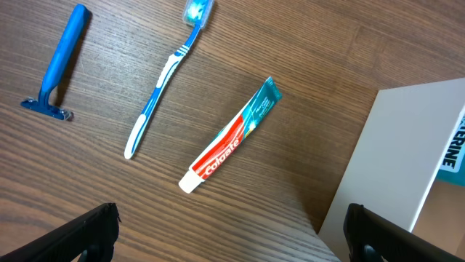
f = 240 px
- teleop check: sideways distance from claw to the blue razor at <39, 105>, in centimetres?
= 18.3 to the left
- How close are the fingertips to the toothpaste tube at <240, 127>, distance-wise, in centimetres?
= 14.6
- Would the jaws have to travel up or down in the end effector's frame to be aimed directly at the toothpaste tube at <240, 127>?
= down
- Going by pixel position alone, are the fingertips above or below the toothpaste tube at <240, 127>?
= below
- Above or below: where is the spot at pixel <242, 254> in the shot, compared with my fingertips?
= below
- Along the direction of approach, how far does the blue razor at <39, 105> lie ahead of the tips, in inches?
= 5.4
